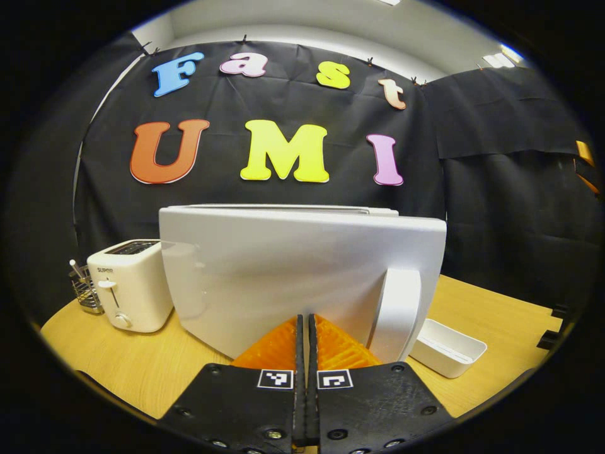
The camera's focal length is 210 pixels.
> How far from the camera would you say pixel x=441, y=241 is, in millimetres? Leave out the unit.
110
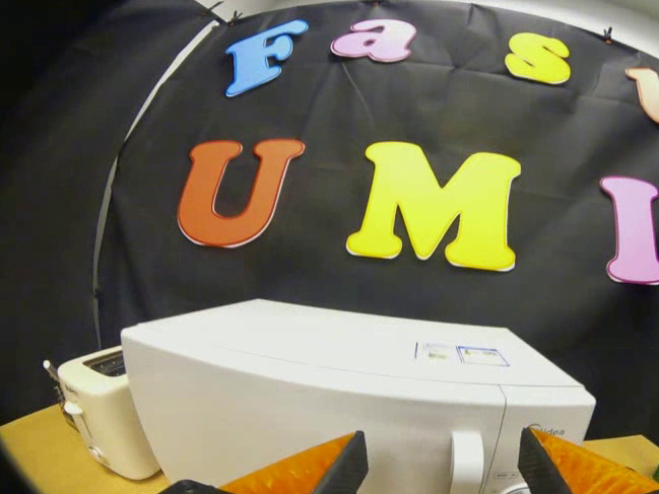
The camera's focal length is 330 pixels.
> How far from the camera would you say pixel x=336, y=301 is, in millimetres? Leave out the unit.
677
